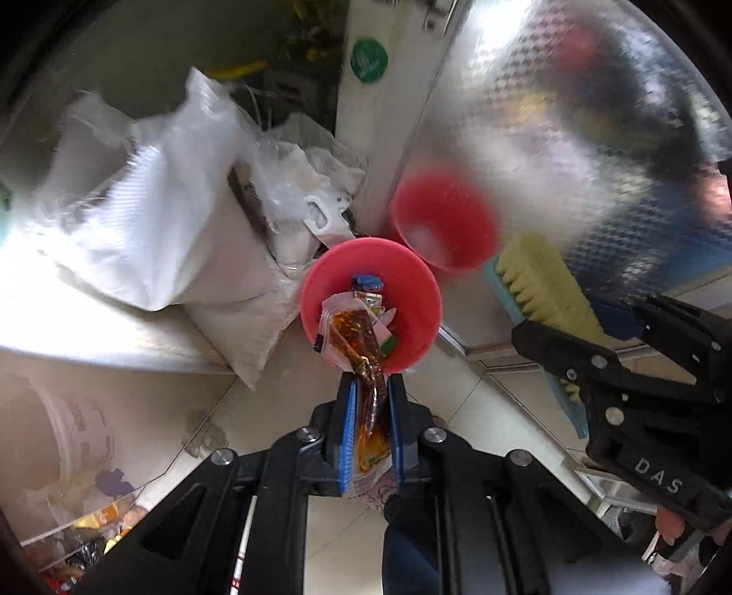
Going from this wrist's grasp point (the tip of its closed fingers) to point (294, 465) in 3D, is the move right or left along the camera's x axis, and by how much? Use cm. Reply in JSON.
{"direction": "left", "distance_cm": 1.9}

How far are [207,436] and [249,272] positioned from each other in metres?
0.43

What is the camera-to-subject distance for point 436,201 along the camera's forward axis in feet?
1.05

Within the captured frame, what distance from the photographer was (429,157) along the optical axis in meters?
0.27

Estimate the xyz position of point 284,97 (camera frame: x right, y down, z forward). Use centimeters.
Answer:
(-11.6, -28.5, 28.8)

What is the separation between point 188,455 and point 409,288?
2.135ft

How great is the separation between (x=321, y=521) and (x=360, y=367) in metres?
0.67

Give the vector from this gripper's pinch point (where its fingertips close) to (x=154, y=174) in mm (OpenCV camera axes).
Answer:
(-150, -128, 4)

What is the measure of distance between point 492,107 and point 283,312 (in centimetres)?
45.1

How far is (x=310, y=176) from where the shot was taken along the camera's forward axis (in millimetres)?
355

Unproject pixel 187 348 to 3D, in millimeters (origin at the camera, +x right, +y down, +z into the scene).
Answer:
(-249, 57, 319)

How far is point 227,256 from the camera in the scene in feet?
1.01

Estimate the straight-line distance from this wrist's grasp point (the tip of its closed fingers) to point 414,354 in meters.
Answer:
0.33

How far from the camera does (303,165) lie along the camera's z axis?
1.077 feet

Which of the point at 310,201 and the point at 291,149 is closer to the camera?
the point at 291,149

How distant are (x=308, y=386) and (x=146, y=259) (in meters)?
0.47

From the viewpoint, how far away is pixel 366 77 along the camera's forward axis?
0.710ft

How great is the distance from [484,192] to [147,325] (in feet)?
1.30

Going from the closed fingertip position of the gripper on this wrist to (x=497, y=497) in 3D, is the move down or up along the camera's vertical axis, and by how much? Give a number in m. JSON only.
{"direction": "down", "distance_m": 0.018}

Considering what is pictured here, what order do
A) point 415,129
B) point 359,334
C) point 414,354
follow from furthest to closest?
1. point 414,354
2. point 415,129
3. point 359,334

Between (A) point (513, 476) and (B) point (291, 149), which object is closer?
(A) point (513, 476)

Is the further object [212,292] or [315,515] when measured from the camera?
[315,515]

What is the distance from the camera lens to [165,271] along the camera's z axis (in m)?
0.20

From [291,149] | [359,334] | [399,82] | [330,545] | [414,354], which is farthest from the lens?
[330,545]

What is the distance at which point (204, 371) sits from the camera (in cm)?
35.0

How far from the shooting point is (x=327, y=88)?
0.28 m

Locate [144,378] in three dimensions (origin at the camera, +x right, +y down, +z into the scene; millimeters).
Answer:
(-577, 184, 525)
